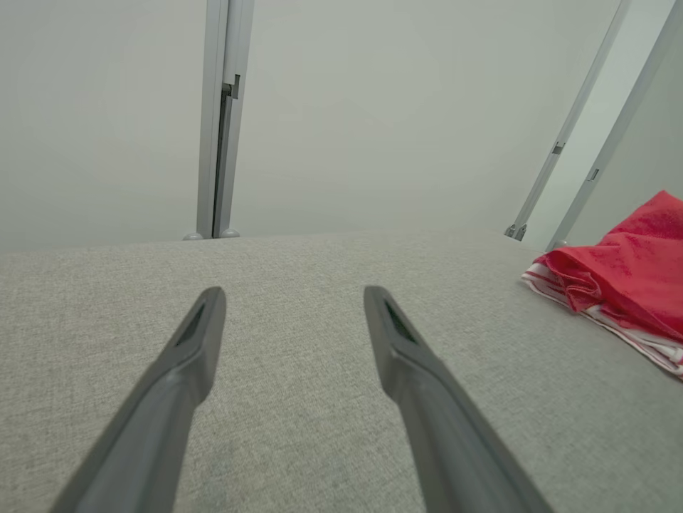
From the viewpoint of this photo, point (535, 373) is 24.2 cm away.
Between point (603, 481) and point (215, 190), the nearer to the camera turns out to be point (603, 481).
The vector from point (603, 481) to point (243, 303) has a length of 21.5 cm.
